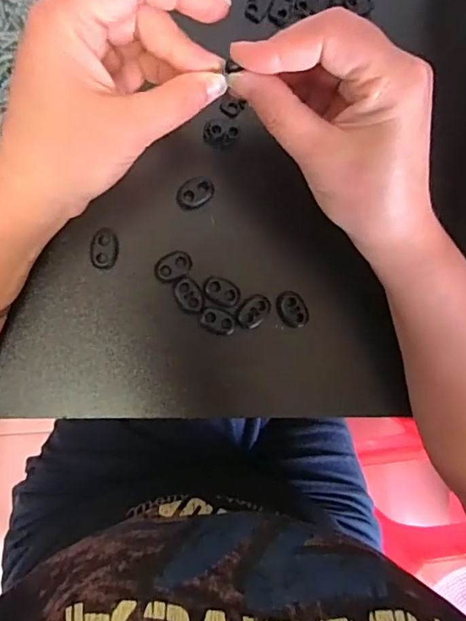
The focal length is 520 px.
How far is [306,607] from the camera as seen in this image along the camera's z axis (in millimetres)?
250

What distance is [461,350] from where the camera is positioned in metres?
0.276

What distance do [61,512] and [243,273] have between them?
0.896ft

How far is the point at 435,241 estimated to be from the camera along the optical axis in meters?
0.258

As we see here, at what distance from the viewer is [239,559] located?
0.263 metres

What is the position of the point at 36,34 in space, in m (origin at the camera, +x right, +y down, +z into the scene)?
(-0.081, -0.114, 0.214)

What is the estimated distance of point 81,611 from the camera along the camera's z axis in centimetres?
21.0

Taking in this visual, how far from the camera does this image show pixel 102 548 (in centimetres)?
25.4

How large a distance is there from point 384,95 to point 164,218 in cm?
21.6

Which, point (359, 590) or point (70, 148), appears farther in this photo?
point (359, 590)

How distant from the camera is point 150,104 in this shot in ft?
0.738

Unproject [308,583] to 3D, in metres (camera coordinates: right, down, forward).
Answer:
(0.037, 0.137, 0.257)

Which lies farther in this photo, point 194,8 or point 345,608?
point 345,608

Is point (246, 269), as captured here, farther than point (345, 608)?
Yes

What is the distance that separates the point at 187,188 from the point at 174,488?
10.51 inches

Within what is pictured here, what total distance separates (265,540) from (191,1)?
26.2cm

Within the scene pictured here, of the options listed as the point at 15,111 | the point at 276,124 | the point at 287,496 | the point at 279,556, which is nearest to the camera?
the point at 15,111

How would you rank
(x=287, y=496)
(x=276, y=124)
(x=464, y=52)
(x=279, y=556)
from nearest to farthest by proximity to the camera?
(x=276, y=124) → (x=279, y=556) → (x=464, y=52) → (x=287, y=496)

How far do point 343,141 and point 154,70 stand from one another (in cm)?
10.0

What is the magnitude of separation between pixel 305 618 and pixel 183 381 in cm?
22.2

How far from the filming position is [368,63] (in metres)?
0.213

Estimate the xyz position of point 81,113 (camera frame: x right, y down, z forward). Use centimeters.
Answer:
(-6.3, -8.2, 21.7)

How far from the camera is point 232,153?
0.380 metres
